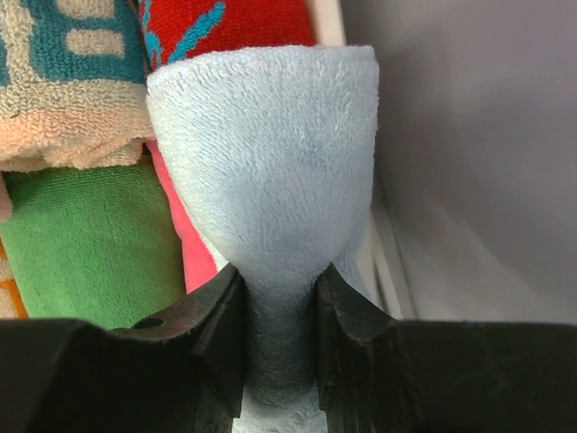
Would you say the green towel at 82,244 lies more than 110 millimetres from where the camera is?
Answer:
yes
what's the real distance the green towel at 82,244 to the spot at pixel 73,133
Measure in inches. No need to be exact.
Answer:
3 inches or so.
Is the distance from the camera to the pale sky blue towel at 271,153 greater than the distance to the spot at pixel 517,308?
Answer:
no
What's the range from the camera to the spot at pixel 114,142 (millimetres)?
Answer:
It's roughly 134 millimetres from the lens.
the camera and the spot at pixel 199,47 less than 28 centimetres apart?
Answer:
yes
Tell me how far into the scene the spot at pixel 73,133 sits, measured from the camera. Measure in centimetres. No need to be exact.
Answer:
It's 11 centimetres away.
